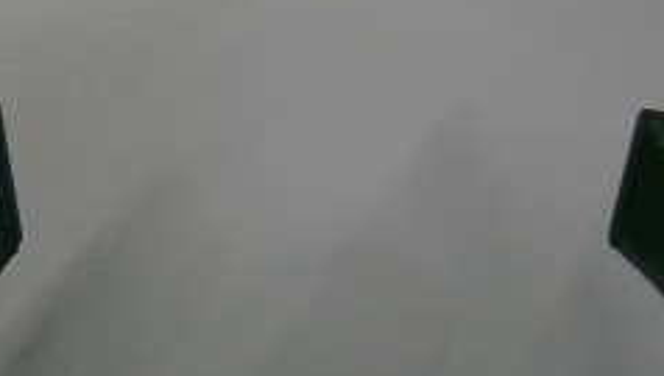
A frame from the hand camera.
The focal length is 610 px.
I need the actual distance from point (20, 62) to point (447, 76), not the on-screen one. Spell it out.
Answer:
One hundred two millimetres
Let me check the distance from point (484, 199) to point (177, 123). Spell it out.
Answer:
Seventy millimetres
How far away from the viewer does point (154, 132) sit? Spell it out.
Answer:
One hundred thirty-one millimetres
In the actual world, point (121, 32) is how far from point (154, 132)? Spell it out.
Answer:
Thirty millimetres
